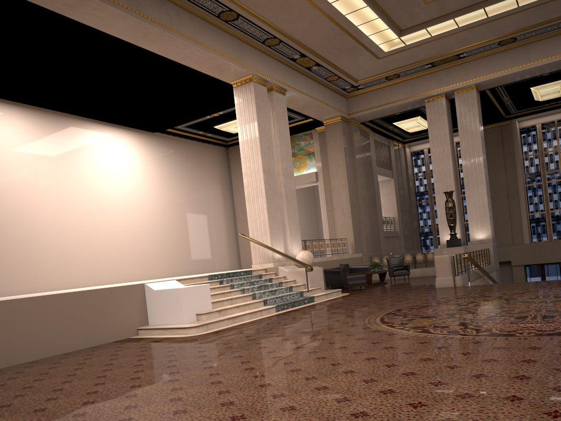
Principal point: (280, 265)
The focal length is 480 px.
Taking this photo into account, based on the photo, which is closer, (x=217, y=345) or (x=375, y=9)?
(x=217, y=345)

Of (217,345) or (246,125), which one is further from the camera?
(246,125)

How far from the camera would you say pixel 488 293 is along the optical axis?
976cm

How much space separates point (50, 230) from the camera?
46.1 ft

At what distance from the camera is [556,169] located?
21.6 metres

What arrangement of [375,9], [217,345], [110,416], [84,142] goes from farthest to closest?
[84,142] → [375,9] → [217,345] → [110,416]

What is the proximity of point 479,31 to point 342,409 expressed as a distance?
14786 mm

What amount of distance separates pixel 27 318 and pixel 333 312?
5.26 metres

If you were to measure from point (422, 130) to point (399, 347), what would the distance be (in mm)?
19454

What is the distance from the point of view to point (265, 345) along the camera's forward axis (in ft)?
21.0

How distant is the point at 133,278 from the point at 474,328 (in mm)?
12835

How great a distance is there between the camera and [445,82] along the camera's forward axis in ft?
54.9

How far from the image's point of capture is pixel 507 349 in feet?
15.3

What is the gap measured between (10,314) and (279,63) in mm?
10843

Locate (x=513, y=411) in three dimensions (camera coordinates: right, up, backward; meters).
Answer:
(1.44, -0.90, -2.97)

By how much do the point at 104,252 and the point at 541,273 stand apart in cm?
1848

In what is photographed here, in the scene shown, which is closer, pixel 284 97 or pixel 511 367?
pixel 511 367

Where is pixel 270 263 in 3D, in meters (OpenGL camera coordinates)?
(-0.27, 0.06, -13.51)

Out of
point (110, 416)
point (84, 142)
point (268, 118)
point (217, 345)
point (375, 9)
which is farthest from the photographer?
point (84, 142)

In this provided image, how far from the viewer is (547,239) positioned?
21983mm

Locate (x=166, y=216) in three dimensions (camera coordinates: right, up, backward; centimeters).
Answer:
(-426, 185, -1800)

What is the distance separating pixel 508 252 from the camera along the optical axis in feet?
72.1

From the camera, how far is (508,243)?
22243mm
